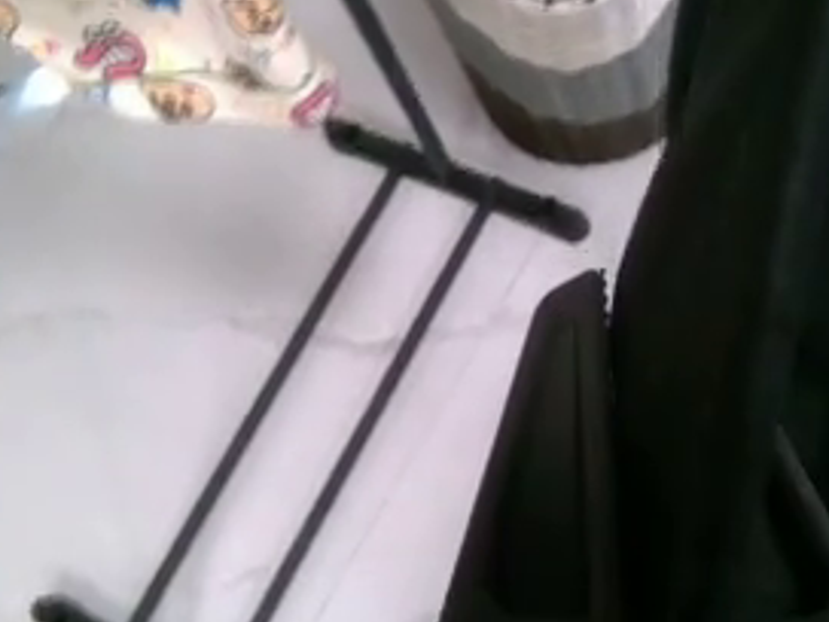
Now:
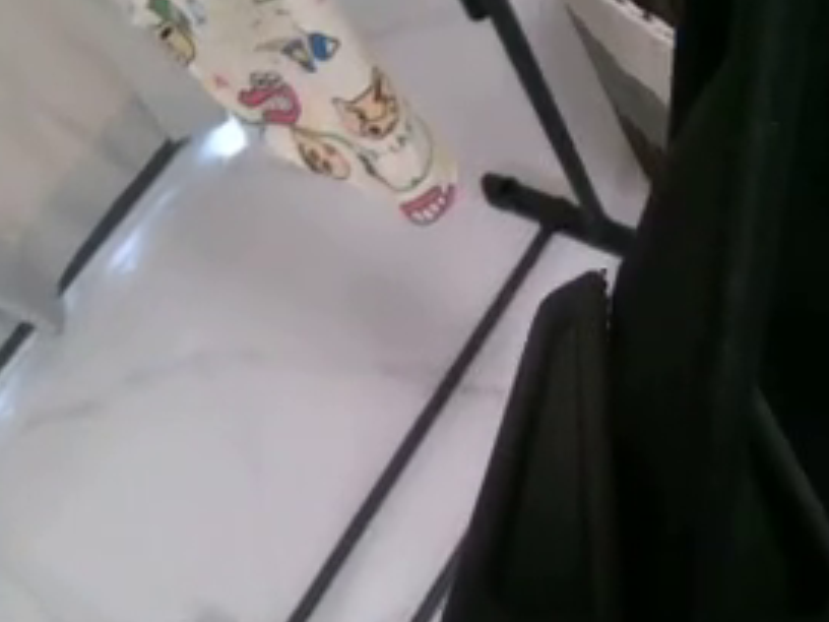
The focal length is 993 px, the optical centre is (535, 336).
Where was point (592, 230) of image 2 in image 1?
[438, 173]
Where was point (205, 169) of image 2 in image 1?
[26, 117]
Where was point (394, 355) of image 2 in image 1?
[245, 307]
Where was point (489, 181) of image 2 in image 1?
[333, 127]
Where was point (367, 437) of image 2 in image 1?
[220, 392]
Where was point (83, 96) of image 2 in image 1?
out of view
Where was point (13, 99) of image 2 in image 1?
out of view
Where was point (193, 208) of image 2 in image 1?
[16, 159]
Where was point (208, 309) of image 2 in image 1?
[42, 267]
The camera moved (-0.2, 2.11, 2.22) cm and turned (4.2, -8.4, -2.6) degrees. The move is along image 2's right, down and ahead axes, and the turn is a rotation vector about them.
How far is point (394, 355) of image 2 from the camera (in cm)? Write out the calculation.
Same point in image 1: (245, 307)
Lens distortion: small
With the camera's turn undone = (245, 307) rotated by (-4.2, 8.4, 2.6) degrees = (397, 370)
Parallax in y = 370 - 355 = 15 px
Pixels from centre = 370 - 336 = 34 px
Depth = (focal length * move down - pixels from centre * move ahead) / parallax = (993 * 2.11 - 34 * 2.22) / 15 = (2095.23 - 75.48) / 15 = 2019.75 / 15 = 134.7 cm
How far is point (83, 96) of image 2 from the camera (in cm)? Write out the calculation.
Same point in image 1: out of view, so can't triangulate
Depth by eye ~ 151.2 cm
